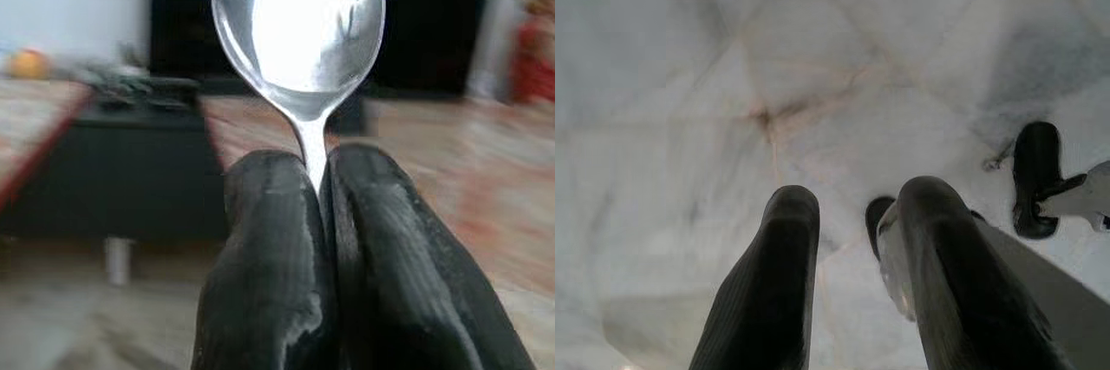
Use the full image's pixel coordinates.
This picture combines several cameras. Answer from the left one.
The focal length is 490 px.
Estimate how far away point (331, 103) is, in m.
0.112
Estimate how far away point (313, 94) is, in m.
0.113
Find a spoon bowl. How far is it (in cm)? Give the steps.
Pixel: (301, 0)
Edges: (219, 37), (382, 37)
Apparent span = 382 − 219 = 163 px
Physical span ≈ 4.0 cm
Depth = focal length × physical span ÷ apparent span = 490 × 4.0 ÷ 163 = 12.0 cm
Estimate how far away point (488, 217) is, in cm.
46.7
